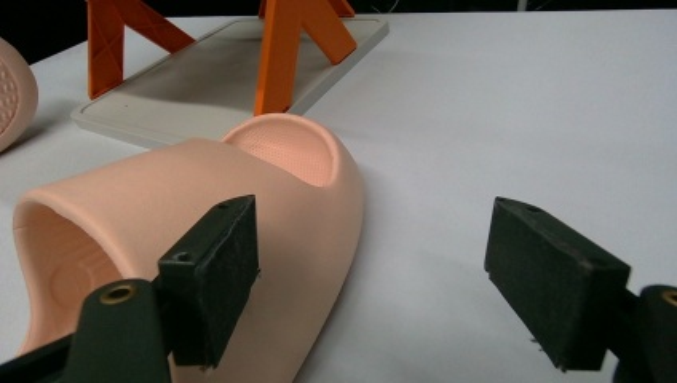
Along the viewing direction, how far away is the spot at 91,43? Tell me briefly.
I'd estimate 343 mm.
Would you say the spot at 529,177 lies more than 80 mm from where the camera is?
yes
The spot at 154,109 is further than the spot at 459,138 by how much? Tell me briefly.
98 mm.
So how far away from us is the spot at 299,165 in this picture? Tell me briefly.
About 190 mm from the camera.
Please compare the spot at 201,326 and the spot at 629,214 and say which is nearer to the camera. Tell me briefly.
The spot at 201,326 is in front.
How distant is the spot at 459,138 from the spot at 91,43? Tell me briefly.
That's roughly 363 mm.
